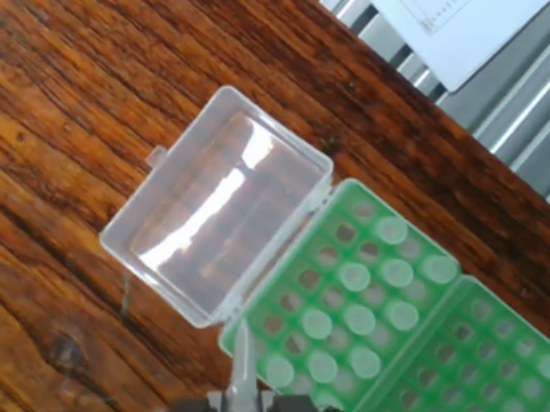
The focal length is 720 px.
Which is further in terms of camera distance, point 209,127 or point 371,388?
point 209,127

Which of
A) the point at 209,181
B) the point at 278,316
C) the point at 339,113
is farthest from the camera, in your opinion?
the point at 339,113

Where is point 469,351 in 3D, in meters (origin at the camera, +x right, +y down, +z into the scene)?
(0.112, 0.085, 0.424)

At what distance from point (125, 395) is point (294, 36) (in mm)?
293

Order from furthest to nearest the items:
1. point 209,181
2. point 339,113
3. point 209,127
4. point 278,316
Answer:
point 339,113, point 209,181, point 209,127, point 278,316

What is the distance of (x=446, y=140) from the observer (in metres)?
0.556

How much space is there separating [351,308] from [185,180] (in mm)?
150

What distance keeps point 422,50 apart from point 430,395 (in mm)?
263

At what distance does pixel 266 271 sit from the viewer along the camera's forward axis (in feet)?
1.377

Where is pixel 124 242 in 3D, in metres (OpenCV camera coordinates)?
(-0.096, 0.023, 0.457)

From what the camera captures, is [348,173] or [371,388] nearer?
[371,388]

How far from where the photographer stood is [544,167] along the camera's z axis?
568 mm

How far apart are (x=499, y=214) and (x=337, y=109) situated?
14.9 centimetres

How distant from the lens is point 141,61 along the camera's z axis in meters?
0.526

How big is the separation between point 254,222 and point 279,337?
0.397 feet

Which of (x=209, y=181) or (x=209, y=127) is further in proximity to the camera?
(x=209, y=181)

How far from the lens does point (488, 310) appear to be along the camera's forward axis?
1.397 feet

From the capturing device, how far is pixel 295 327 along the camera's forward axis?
0.407m

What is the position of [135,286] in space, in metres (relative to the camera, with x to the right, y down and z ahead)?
(-0.103, 0.059, 0.530)

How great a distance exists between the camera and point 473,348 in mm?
424

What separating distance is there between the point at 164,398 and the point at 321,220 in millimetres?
212

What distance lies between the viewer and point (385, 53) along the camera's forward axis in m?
0.549

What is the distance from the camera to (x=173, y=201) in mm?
493
